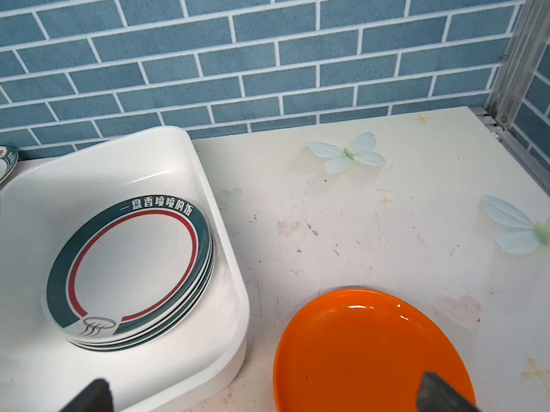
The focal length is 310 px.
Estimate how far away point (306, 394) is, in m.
0.260
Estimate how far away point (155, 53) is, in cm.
48.8
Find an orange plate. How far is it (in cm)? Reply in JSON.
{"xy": [361, 345], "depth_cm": 28.1}
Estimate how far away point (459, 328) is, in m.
0.286
